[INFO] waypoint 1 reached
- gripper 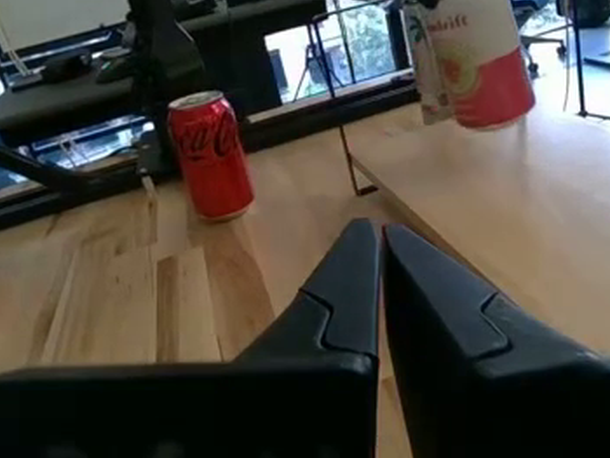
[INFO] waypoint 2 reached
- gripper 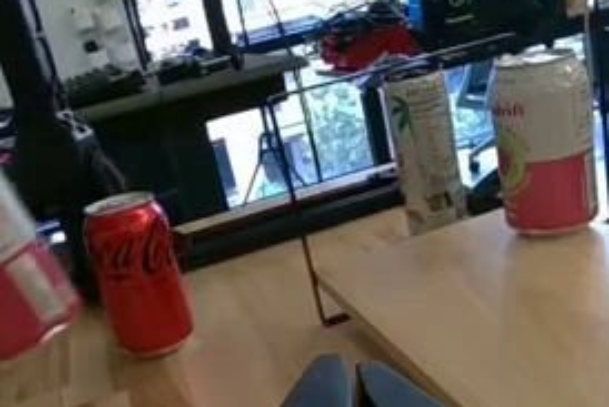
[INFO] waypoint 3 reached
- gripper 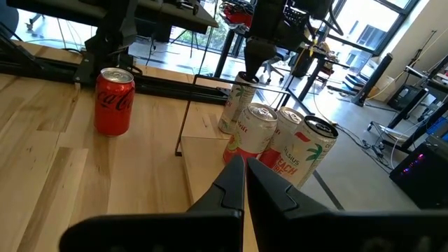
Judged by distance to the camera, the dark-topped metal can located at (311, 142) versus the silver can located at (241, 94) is closer.
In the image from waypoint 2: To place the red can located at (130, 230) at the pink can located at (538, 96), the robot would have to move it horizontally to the right in the image.
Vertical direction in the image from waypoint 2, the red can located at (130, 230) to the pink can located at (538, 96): up.
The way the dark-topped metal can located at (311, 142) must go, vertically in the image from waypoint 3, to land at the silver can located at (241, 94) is up.
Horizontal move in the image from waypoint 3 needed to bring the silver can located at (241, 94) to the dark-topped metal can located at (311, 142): right.
